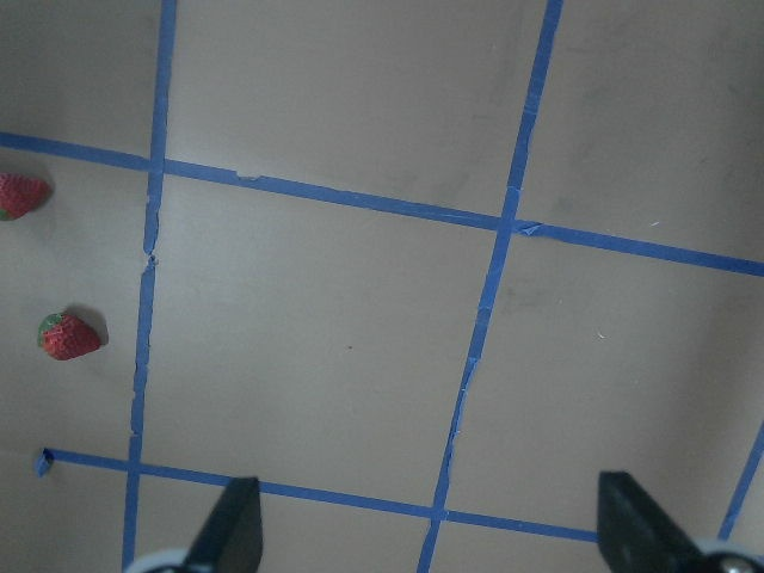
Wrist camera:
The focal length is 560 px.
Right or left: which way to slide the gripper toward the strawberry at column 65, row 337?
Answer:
Left, I think.
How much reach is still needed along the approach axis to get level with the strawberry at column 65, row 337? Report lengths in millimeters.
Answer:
218 mm.
